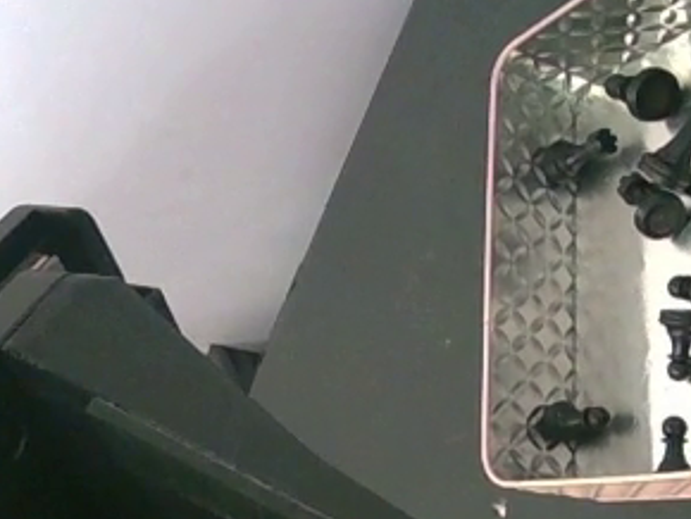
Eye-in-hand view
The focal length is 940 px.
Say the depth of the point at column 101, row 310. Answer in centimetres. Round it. Approx. 13 cm
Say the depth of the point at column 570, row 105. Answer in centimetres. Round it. Approx. 39 cm
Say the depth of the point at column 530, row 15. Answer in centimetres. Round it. Approx. 45 cm
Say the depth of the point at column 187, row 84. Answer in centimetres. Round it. Approx. 60 cm
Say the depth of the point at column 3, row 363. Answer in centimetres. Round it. Approx. 13 cm
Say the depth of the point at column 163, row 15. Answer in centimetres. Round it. Approx. 57 cm
